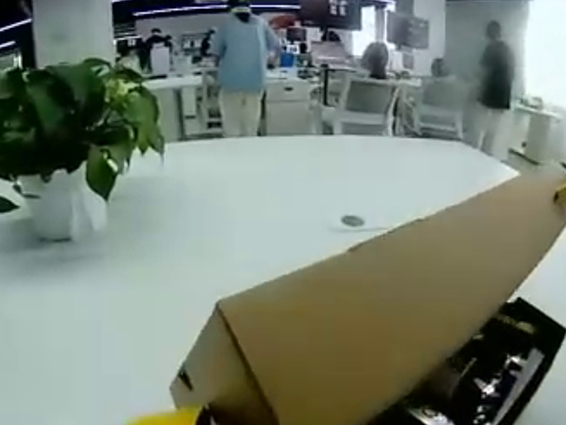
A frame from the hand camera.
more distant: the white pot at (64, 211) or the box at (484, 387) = white pot
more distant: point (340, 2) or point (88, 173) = point (340, 2)
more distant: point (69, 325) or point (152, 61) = point (152, 61)
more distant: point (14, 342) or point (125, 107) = point (125, 107)
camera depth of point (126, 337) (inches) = 13.6
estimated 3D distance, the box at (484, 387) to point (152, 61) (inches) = 214.4
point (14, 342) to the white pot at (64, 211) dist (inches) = 9.5
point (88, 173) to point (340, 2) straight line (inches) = 122.1
